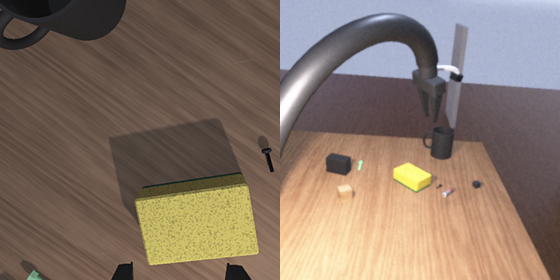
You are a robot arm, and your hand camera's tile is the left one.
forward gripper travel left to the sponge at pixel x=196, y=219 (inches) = 5.8
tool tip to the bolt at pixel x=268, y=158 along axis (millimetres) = 187
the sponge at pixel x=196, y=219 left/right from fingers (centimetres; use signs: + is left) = -3.0
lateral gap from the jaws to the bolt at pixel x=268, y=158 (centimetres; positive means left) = -10.2
